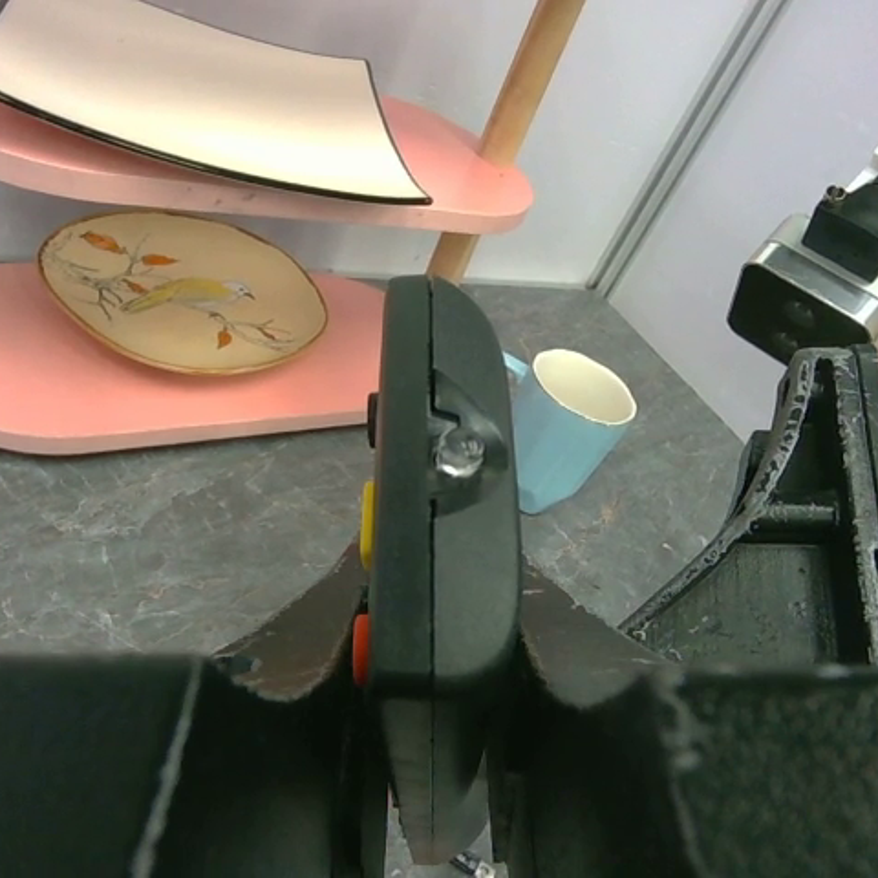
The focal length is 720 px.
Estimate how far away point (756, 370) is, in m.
0.815
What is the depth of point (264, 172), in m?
0.344
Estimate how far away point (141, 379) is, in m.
0.471
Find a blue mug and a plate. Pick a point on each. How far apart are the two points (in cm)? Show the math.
Blue mug: at (556, 428), depth ≈ 49.5 cm
Plate: at (187, 293), depth ≈ 53.7 cm
Offset across the image ≈ 29.0 cm
Depth offset = 53.7 - 49.5 = 4.2 cm
Total distance = √(offset across the image² + depth offset²) = √(29.0² + 4.2²) = 29.3 cm
